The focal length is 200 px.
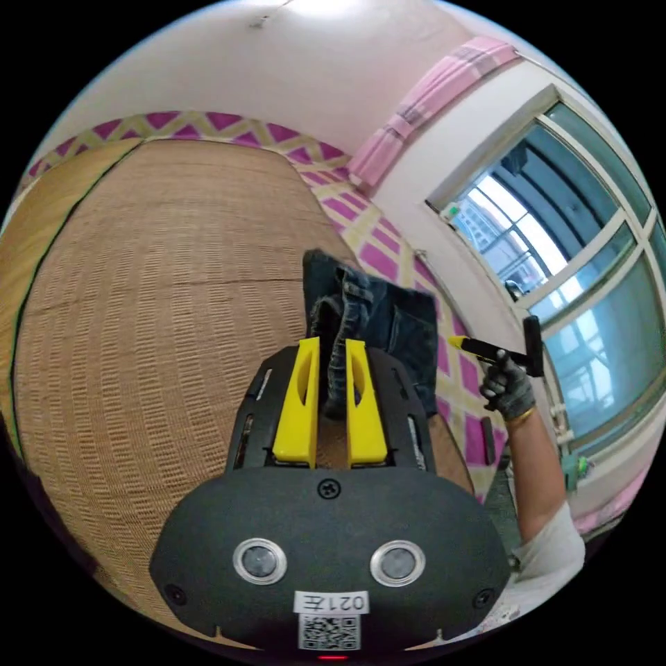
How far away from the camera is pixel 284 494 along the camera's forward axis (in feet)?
0.142

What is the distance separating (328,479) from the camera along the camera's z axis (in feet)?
0.158

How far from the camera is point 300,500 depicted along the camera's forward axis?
0.138ft
